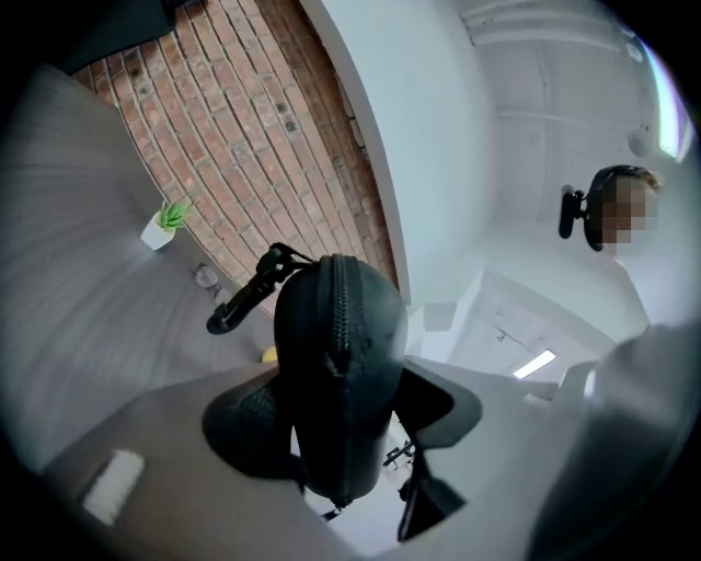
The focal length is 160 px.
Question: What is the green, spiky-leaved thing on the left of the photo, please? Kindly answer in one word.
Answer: Plant

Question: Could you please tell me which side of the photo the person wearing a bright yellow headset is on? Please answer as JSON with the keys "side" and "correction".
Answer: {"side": "right", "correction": "The headset is black, not bright yellow."}

Question: What distance is pixel <242, 220> from the camera at? Round it.
Answer: approximately 46 cm

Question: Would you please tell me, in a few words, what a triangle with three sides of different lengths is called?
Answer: A scalene triangle

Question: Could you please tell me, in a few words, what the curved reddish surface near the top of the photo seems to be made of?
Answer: Bricks and mortar

Question: What's the camera depth reading for the case seen at <338, 363>? Round it.
Answer: approximately 6 cm

